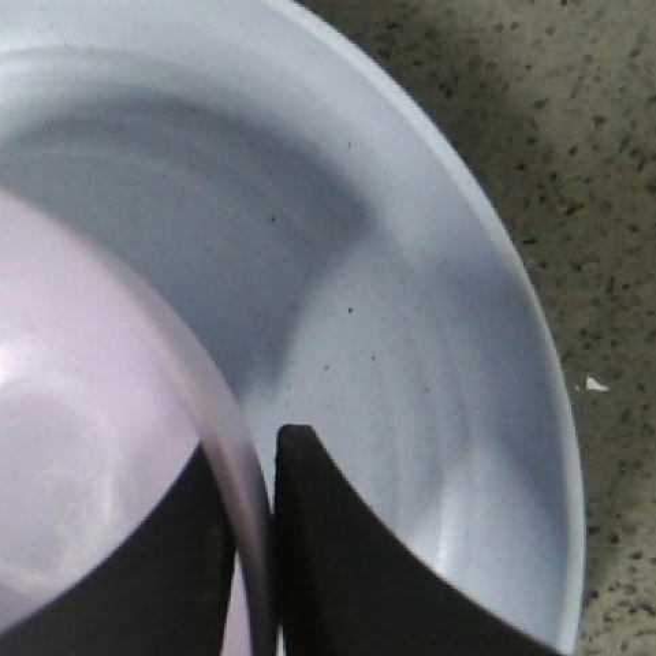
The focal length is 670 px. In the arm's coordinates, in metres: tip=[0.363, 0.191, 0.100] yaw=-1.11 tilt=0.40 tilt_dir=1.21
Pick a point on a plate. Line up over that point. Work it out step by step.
Plate: pixel (220, 140)
Spot straight below the gripper: (292, 440)
Gap right in the picture ≈ -0.018 m
Gap up in the picture ≈ 0.063 m
Picture right, in the arm's axes = (cos(yaw), sin(yaw)) = (cos(-1.11), sin(-1.11)) = (0.445, -0.896)
Picture up, in the arm's axes = (-sin(yaw), cos(yaw)) = (0.896, 0.445)
Move = gap right × picture right + gap up × picture up = -0.018 × (0.445, -0.896) + 0.063 × (0.896, 0.445) = (0.048, 0.044) m
Target = tip + move = (0.363, 0.191) + (0.048, 0.044) = (0.411, 0.235) m
Distance to move = √(0.048² + 0.044²) = 0.065 m
Lined up before moving (within 0.02 m)? 0.065 ≥ 0.02, so no
